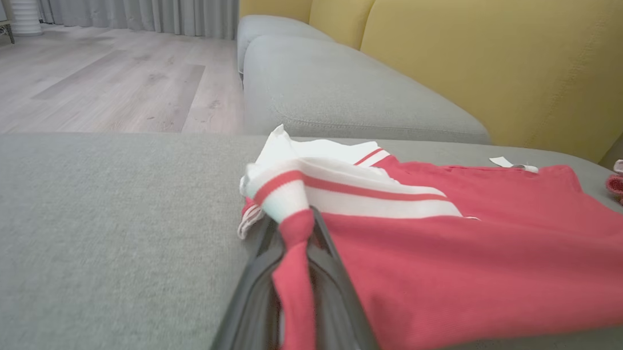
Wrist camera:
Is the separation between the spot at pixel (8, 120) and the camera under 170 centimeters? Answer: Yes.
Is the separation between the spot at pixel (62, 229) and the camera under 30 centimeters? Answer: Yes.
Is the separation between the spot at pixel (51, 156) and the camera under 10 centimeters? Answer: No.
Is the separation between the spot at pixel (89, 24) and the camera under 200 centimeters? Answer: No.
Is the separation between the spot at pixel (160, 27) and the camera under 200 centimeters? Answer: No.
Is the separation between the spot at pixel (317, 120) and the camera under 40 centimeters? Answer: No.
